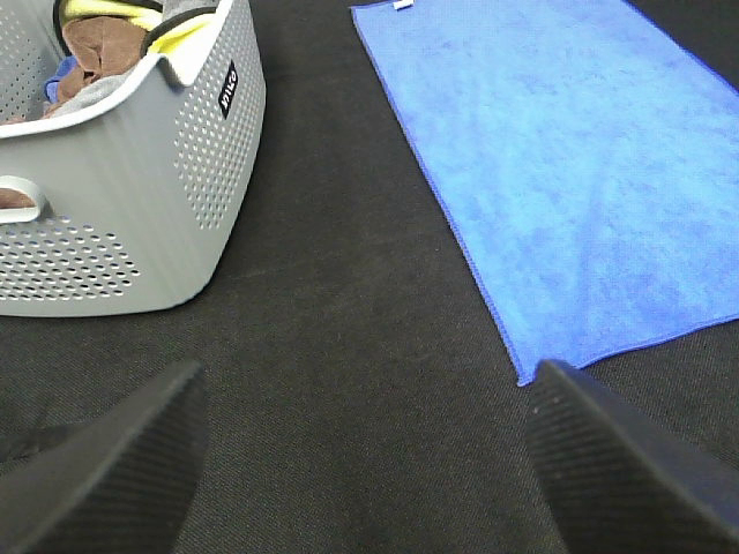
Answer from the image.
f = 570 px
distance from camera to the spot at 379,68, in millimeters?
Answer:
Roughly 648 millimeters
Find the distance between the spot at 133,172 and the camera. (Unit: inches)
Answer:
Roughly 13.7 inches
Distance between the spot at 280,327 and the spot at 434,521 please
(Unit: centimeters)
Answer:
Roughly 17.4 centimeters
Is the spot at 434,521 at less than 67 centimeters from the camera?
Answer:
Yes
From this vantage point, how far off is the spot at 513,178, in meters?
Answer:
Roughly 0.517 meters
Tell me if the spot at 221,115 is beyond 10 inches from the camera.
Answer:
Yes
